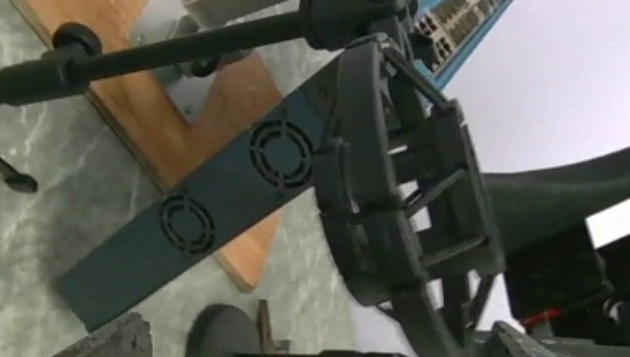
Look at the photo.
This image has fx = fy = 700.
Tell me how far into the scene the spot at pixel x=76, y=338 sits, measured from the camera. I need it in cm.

About 49.7 cm.

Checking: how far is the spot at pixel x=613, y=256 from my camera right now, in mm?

About 334 mm.

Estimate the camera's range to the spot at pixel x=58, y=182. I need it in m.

About 0.504 m.

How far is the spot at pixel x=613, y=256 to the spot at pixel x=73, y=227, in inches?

About 14.5 in.

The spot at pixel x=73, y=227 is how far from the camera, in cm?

About 50.9 cm.

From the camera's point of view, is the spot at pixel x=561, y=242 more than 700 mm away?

No.

